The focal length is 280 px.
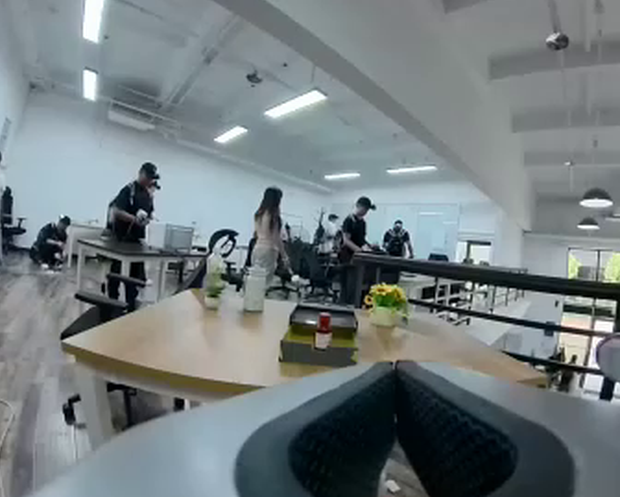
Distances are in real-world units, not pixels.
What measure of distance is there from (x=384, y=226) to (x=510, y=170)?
3032 millimetres

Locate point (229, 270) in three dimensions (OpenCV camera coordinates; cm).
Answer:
(-100.7, 27.8, 360.1)

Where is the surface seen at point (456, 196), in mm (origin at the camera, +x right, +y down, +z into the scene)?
(3051, -1095, 5229)

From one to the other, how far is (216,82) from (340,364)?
5.19m

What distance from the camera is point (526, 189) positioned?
483.9cm

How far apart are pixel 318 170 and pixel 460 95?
4.64m

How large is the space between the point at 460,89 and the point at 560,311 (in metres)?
6.53

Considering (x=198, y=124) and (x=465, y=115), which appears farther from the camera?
(x=198, y=124)

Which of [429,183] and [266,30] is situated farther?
[429,183]

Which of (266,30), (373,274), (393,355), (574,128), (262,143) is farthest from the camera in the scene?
(262,143)

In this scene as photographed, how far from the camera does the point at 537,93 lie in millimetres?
2793

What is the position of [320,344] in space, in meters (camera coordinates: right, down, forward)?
(0.020, 0.251, 0.723)

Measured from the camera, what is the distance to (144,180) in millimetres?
3025

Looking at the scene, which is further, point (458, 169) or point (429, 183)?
point (429, 183)

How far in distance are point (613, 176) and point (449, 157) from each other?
16.578 ft

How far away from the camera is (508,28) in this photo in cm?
201.7

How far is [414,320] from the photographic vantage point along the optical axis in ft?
3.77

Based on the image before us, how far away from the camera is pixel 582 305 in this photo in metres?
4.93

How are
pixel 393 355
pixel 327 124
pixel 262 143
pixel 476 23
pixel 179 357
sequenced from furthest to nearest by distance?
1. pixel 262 143
2. pixel 327 124
3. pixel 476 23
4. pixel 393 355
5. pixel 179 357

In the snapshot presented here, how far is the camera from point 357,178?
267.14 inches

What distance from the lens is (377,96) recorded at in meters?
1.79

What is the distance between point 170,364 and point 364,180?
6.55 meters

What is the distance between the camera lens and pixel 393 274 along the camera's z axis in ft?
7.33
